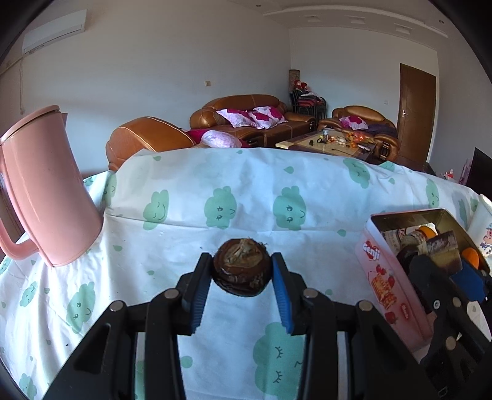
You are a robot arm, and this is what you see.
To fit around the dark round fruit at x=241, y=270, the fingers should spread 1.3 inches.
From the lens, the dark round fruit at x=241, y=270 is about 4.0 inches away.
